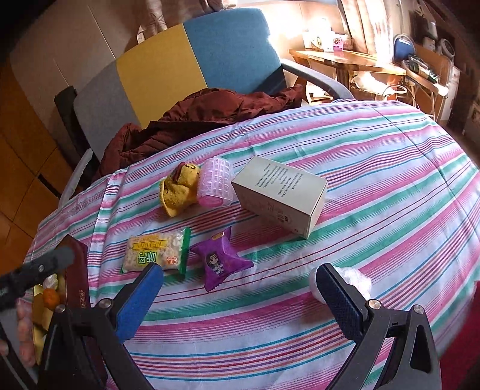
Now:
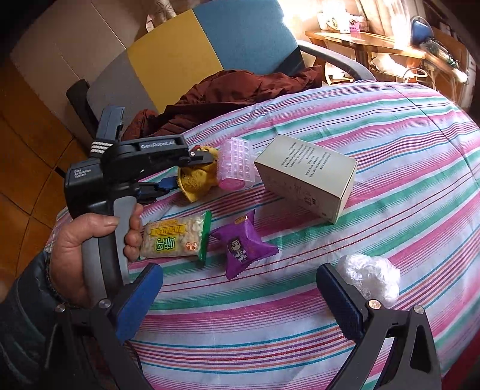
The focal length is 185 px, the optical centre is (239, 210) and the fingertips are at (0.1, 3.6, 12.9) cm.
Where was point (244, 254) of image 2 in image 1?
[221, 268]
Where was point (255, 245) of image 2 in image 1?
[232, 260]
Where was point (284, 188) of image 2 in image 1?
[259, 207]
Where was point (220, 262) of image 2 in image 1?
[199, 276]
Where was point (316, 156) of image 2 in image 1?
[289, 177]
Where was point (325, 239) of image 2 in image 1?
[297, 253]
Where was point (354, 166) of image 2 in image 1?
[324, 186]
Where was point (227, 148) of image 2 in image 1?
[208, 166]
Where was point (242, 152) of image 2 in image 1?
[223, 171]
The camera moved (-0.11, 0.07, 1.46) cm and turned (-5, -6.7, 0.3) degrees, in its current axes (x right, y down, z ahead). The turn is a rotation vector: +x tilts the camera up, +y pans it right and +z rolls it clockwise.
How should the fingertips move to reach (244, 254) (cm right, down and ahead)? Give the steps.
Same point in image 1: (221, 268)
Lens distortion: small
With the camera's turn undone = (221, 268) rotated by (5, 6.7, -0.3) degrees = (243, 251)
Parallax in y = 251 - 254 = -3 px, too small to triangulate
Depth by eye ≈ 17.0 cm
Right of the camera = (x - centre x) × depth / focal length = (244 - 239) × 17.0 / 185 = 0.5 cm
Down from the camera = (y - centre y) × depth / focal length = (254 - 210) × 17.0 / 185 = 4.0 cm
Offset = (right, down, depth) - fingertips = (0.5, 4.0, 17.0) - (0.1, 3.6, 12.9) = (0.4, 0.4, 4.1) cm
Would the fingertips close on that exact spot? no
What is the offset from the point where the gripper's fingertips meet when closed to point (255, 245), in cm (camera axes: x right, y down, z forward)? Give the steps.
Same point in image 1: (232, 260)
Lens distortion: small
With the camera's turn undone = (232, 260) rotated by (5, 6.7, -0.3) degrees = (254, 243)
Parallax in y = 243 - 245 = -2 px, too small to triangulate
Depth by eye ≈ 16.9 cm
Right of the camera = (x - centre x) × depth / focal length = (255 - 239) × 16.9 / 185 = 1.5 cm
Down from the camera = (y - centre y) × depth / focal length = (245 - 210) × 16.9 / 185 = 3.2 cm
Offset = (right, down, depth) - fingertips = (1.5, 3.2, 16.9) - (0.1, 3.6, 12.9) = (1.4, -0.4, 4.0) cm
Would the fingertips close on that exact spot? no
